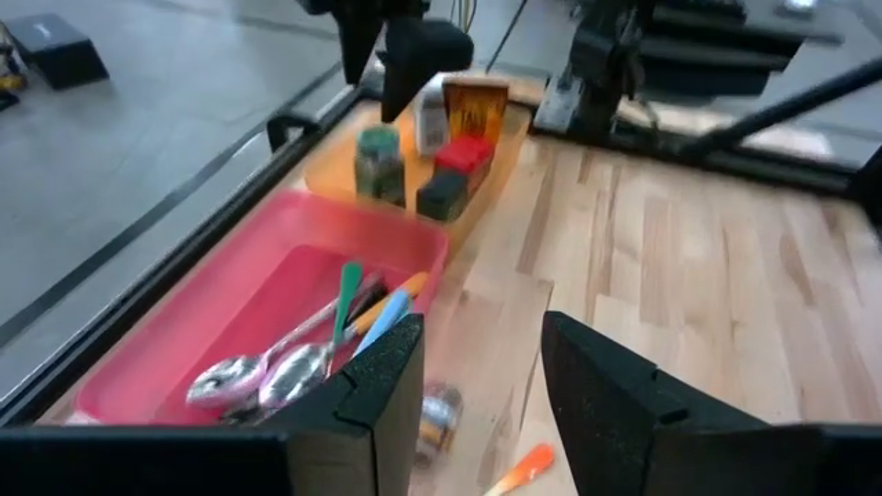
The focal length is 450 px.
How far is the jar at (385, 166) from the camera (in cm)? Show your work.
Actual size ≈ 5.0 cm
Opposite edges: (354, 166), (403, 166)
Size in pixels = 403 − 354 = 49 px
Depth = focal length × actual size ÷ size in pixels = 450 × 5.0 ÷ 49 = 45.9 cm
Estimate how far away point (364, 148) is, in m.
0.446
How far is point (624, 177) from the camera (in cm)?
60.9
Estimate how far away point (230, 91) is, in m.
2.622
